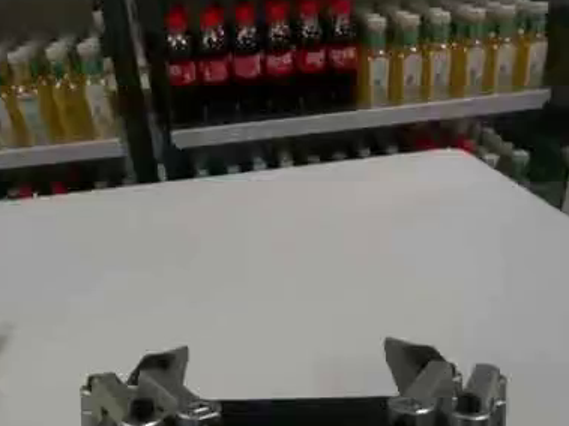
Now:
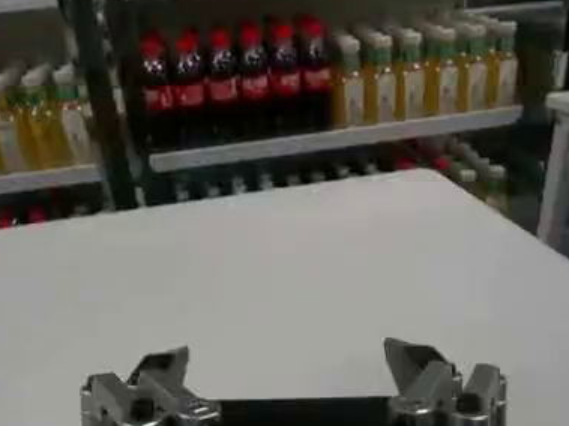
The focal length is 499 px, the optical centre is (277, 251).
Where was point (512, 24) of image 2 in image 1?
[544, 5]
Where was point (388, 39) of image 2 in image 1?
[415, 18]
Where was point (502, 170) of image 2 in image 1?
[525, 155]
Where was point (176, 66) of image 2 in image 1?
[200, 41]
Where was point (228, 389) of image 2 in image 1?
[265, 359]
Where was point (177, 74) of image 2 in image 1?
[202, 49]
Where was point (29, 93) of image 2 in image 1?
[53, 66]
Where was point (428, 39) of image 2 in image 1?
[457, 19]
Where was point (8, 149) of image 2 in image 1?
[32, 122]
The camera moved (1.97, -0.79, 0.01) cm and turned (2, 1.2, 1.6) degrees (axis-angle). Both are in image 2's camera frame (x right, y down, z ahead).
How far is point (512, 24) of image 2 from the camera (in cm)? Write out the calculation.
Match in image 1: (544, 5)
Lens distortion: small
Corrected for the turn = (544, 5) rotated by (-2, -1.2, -1.6) degrees = (520, 22)
Shift in x = 520 - 512 = 8 px, too small to triangulate
Depth ≈ 111.7 cm
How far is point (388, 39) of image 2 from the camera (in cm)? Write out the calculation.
Match in image 1: (415, 18)
Lens distortion: small
Corrected for the turn = (415, 18) rotated by (-2, -1.2, -1.6) degrees = (396, 37)
Shift in x = 396 - 388 = 8 px, too small to triangulate
Depth ≈ 109.6 cm
